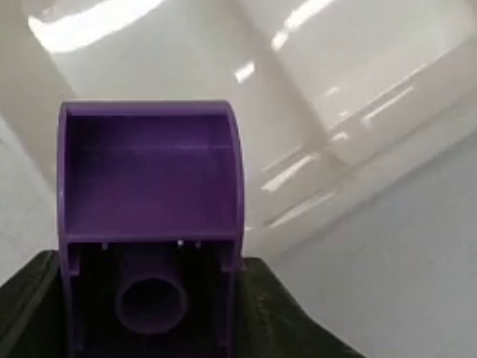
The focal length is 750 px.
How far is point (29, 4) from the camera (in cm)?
31.4
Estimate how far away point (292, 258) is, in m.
0.332
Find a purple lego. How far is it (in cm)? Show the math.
Position in the image: (150, 241)
Endpoints: (59, 252), (241, 252)
Apparent size = 241 − 59 = 182 px
Physical size ≈ 3.3 cm
Depth = focal length × physical size / apparent size = 750 × 3.3 / 182 = 13.6 cm
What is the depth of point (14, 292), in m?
0.118
